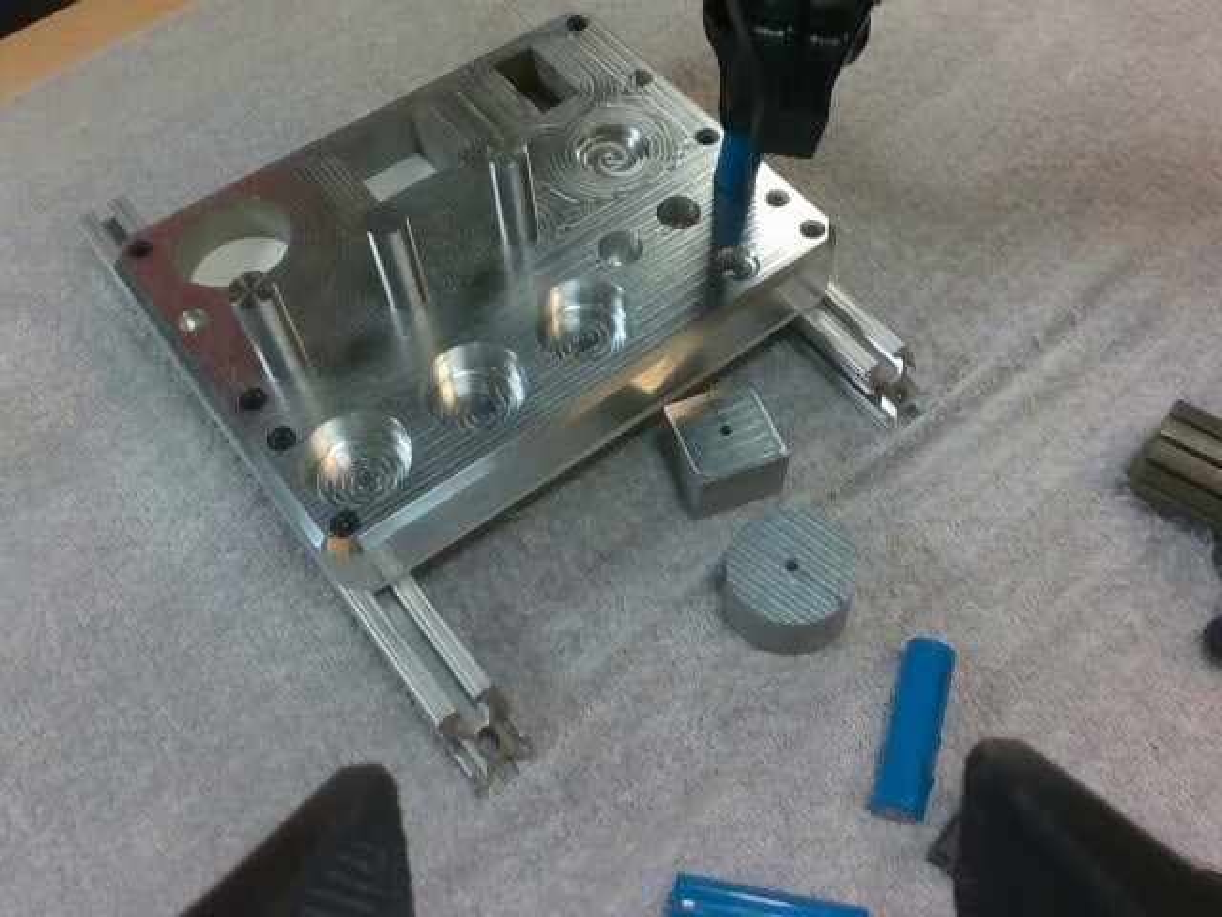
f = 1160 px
Q1. I'm about to grab the cylinder at 923,692. How wide is it?
A1. 1.8 centimeters.

Q2. How long is the cylinder at 923,692 at its longest point?
A2. 6.7 centimeters.

